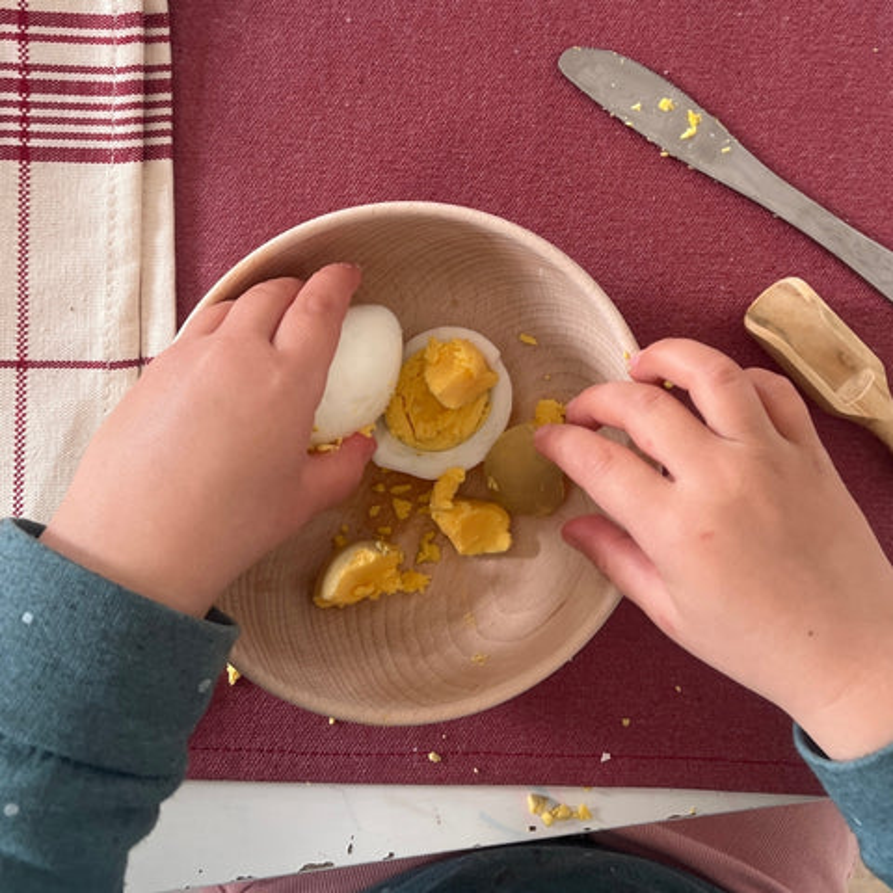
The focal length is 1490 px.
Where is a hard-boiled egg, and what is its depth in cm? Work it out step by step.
Pixel: (449, 412)
Opposite edges: (406, 473), (482, 335)
Span in the image = √((482 − 406)² + (473 − 335)²) = 158 px
True span ≈ 4.8 cm
Distance = focal length × true span / span in the image = 1490 × 4.8 / 158 = 45.3 cm
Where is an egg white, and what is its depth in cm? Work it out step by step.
Pixel: (466, 449)
Opposite edges: (413, 475), (493, 345)
Span in the image = √((493 − 413)² + (475 − 345)²) = 153 px
True span ≈ 4.7 cm
Distance = focal length × true span / span in the image = 1490 × 4.7 / 153 = 45.8 cm
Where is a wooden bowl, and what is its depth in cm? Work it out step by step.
Pixel: (464, 596)
Opposite edges: (400, 722), (479, 213)
Span in the image = √((479 − 400)² + (722 − 213)²) = 515 px
True span ≈ 15.5 cm
Distance = focal length × true span / span in the image = 1490 × 15.5 / 515 = 44.8 cm
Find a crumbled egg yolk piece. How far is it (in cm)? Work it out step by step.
Pixel: (367, 575)
Opposite edges: (319, 585), (425, 573)
Span in the image = √((425 − 319)² + (585 − 573)²) = 107 px
True span ≈ 3.2 cm
Distance = focal length × true span / span in the image = 1490 × 3.2 / 107 = 44.6 cm
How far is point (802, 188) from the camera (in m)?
0.482
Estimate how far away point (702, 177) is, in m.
0.478
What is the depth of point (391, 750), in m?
0.468
